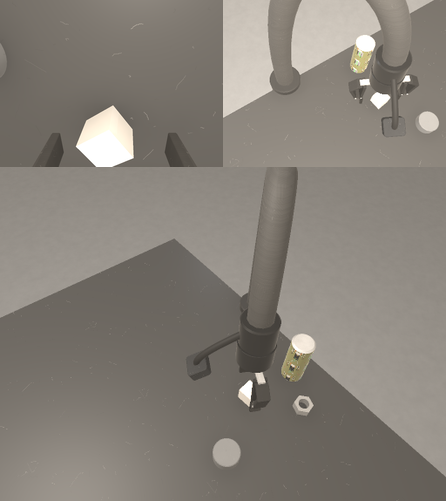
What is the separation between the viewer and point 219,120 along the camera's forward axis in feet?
0.487

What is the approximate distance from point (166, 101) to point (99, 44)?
0.083m

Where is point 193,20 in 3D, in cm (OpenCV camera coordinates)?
(6.3, -4.8, 11.5)

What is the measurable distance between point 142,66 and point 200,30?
5.2 centimetres

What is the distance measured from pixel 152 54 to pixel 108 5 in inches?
2.12

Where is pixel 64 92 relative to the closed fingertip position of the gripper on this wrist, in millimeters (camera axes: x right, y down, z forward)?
(-50, -46, 12)

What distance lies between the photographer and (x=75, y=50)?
0.134 metres

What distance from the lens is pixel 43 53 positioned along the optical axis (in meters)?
0.138

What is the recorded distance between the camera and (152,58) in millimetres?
130

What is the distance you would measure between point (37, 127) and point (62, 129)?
1.22 inches

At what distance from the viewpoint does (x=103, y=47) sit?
131 millimetres

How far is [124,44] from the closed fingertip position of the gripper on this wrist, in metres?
0.090

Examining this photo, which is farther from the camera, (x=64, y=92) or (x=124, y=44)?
(x=64, y=92)

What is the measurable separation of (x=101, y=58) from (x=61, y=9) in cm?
5.1

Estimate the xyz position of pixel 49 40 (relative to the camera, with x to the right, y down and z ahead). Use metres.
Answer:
(-0.055, -0.038, 0.133)

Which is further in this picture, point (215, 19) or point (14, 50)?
point (14, 50)

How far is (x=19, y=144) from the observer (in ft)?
0.632

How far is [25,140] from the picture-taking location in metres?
0.188

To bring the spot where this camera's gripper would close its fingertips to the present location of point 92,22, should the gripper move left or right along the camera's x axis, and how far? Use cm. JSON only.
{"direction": "left", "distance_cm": 1.8}

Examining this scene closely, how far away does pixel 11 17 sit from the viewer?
0.421 feet

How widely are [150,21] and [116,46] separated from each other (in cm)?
3.3

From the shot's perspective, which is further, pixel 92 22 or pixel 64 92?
pixel 64 92

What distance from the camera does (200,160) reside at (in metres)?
0.172

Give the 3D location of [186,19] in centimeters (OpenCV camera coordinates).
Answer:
(5.8, -4.9, 11.5)
